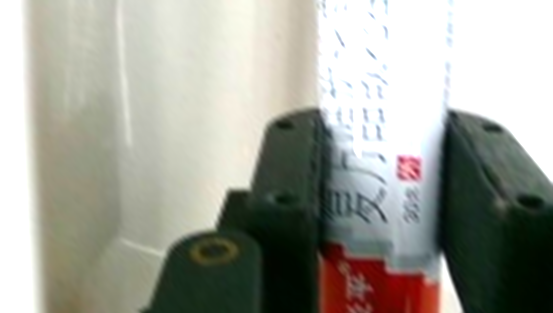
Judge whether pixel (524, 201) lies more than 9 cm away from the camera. no
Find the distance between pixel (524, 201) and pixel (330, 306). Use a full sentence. From pixel (524, 201) to pixel (330, 306) it is 3.8 cm.
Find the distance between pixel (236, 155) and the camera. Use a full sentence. The z-distance from the camera to pixel (236, 155) is 18.8 cm.
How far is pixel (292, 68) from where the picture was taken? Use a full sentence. From the look of it, pixel (292, 68) is 17.7 cm from the camera.
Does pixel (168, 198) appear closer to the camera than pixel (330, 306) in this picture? no
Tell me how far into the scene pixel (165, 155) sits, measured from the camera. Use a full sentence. The distance from the camera to pixel (165, 155) is 19.2 cm.
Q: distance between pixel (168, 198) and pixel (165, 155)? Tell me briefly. Straight-line distance, pixel (168, 198) to pixel (165, 155): 1.5 cm.
